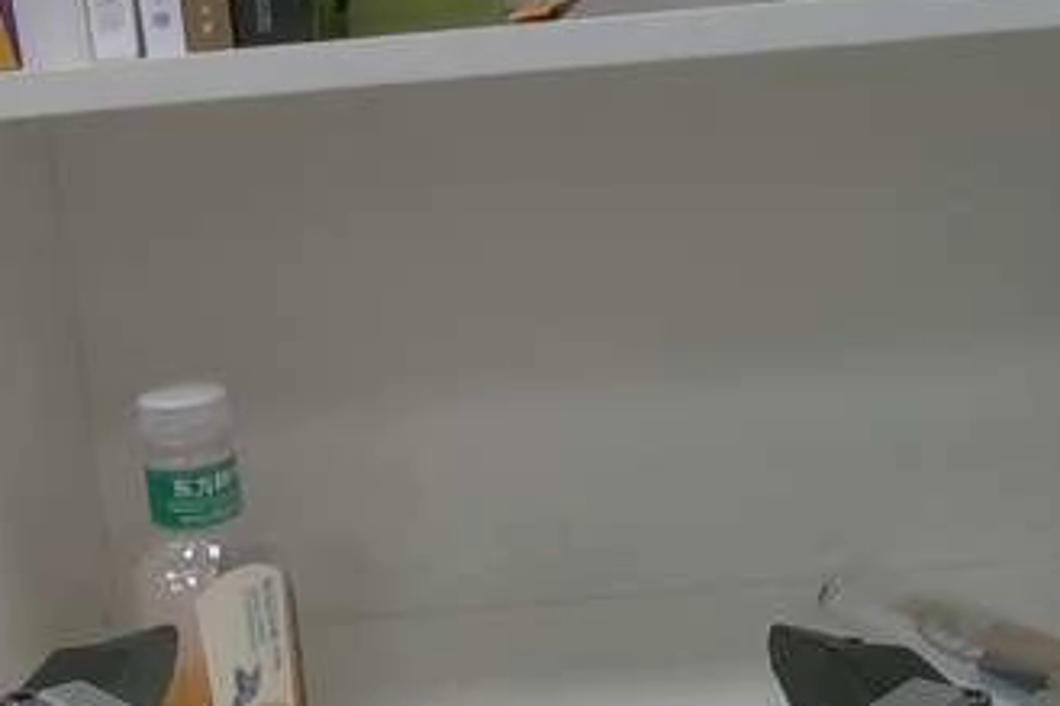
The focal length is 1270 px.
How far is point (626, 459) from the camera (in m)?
0.771
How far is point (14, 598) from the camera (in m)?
0.602
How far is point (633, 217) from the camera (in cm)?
73.6
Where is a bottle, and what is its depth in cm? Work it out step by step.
Location: (207, 581)
Endpoints: (136, 585), (276, 562)
Apparent span = √((276 - 136)² + (585 - 562)²) = 142 px
Physical span ≈ 6.2 cm
Depth = focal length · physical span / apparent span = 1270 · 6.2 / 142 = 55.5 cm
